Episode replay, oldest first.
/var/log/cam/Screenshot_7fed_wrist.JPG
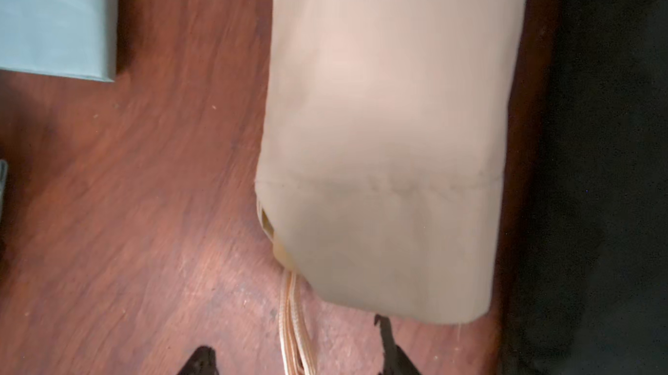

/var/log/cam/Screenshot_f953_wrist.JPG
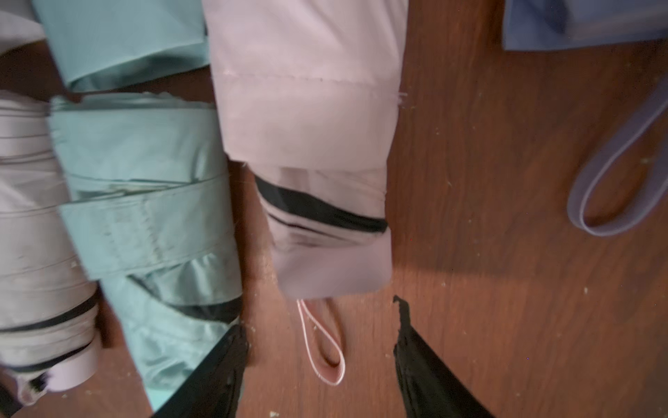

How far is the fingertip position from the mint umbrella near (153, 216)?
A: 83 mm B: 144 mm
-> A
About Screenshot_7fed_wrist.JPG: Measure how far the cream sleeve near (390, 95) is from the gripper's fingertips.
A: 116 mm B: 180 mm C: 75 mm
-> C
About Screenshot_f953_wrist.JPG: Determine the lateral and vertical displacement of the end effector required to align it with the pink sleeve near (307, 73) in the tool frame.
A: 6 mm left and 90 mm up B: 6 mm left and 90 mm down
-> A
